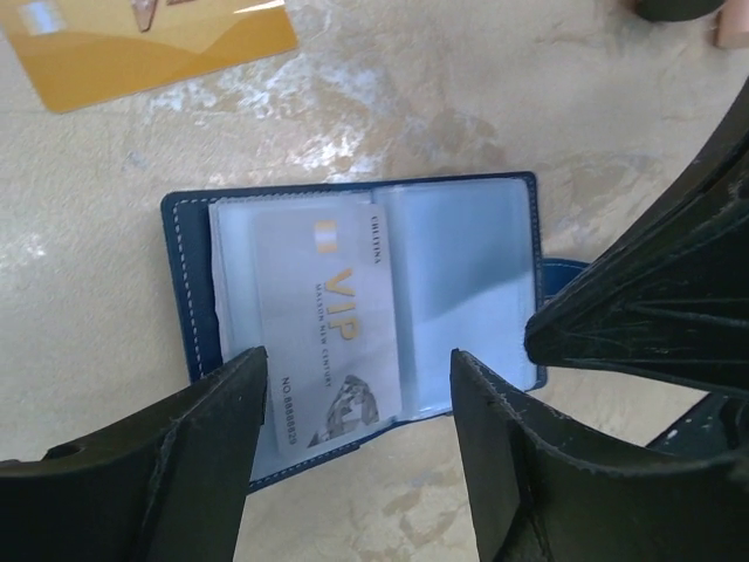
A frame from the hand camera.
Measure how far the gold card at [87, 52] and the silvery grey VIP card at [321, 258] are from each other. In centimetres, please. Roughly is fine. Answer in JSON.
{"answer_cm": 10}
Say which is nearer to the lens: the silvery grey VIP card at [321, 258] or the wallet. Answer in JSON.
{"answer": "silvery grey VIP card"}
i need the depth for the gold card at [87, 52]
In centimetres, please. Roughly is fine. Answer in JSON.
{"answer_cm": 14}
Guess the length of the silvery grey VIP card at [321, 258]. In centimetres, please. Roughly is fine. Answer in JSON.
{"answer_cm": 9}
